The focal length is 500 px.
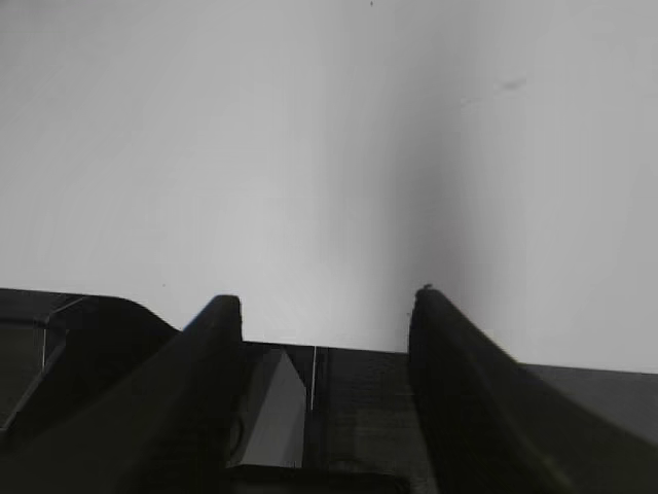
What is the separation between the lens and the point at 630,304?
33.8 centimetres

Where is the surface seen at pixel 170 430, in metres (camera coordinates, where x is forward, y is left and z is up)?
(0.070, 0.022, -0.028)

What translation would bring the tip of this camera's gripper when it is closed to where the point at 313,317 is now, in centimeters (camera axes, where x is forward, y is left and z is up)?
(22.0, 1.1, -3.5)

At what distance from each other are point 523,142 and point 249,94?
0.588ft

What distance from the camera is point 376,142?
1.066ft

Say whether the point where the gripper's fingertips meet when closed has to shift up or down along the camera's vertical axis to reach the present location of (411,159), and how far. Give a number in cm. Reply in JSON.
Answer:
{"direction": "up", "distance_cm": 7.0}

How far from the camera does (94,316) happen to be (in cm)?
35.6

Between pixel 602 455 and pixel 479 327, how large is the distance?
291 mm

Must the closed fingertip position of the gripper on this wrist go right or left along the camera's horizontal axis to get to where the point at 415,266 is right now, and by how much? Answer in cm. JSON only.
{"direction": "right", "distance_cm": 5.8}

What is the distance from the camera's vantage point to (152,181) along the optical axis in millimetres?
329

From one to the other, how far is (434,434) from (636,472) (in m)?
0.049

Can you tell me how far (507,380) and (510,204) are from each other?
0.875 ft

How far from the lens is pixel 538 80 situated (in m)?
0.322

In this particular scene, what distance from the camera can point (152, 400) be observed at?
0.246 feet

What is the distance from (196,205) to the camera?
13.00 inches

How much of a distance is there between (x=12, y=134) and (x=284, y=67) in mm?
182

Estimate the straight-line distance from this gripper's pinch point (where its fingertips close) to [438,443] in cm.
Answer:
3.5

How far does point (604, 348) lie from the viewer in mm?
341

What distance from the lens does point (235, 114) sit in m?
0.325

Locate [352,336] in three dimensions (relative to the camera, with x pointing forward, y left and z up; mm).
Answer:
(343, -14, -73)

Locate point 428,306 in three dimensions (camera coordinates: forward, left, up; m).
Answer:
(0.108, -0.021, -0.017)

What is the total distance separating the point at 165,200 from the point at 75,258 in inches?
2.87
